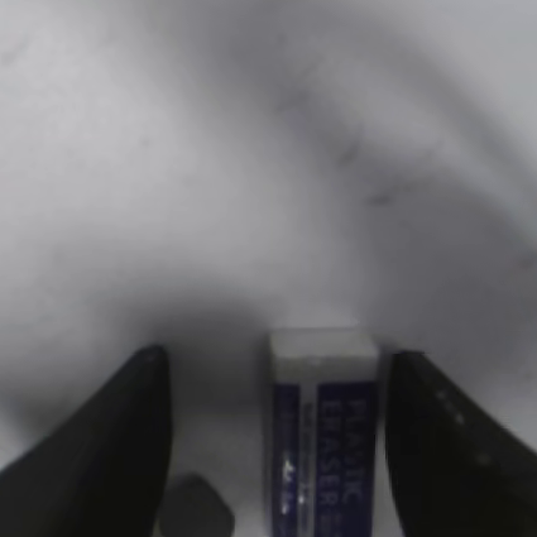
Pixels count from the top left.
### Looking at the wrist camera feed, what's the up/down separation between the eraser at (321, 449) and the gripper's pointing line in centimetres?
0.6 centimeters down

### lateral delta fingertips to the eraser at (321, 449)
(Unit: centimetres)
0.8 centimeters to the right

### How far off is the eraser at (321, 449) from whoever took this picture in centimetres?
11.9 centimeters

